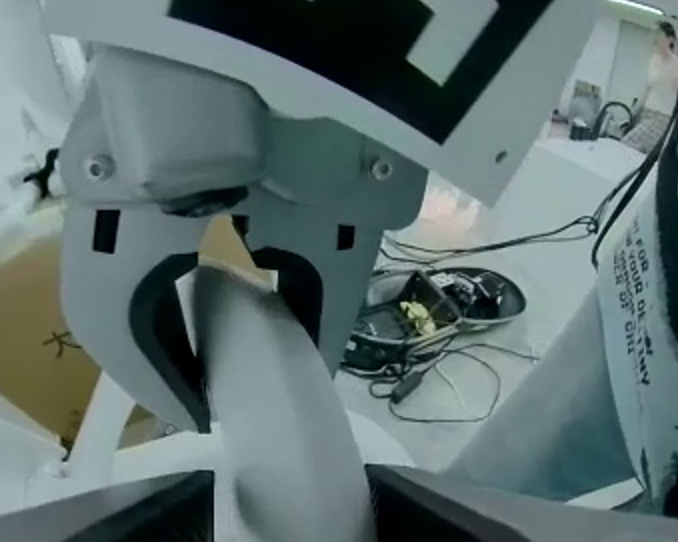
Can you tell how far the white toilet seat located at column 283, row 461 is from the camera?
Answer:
7.7 cm
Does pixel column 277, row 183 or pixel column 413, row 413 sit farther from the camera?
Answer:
pixel column 413, row 413
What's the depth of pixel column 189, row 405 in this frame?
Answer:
11.8 cm
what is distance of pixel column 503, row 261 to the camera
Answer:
145.8 cm
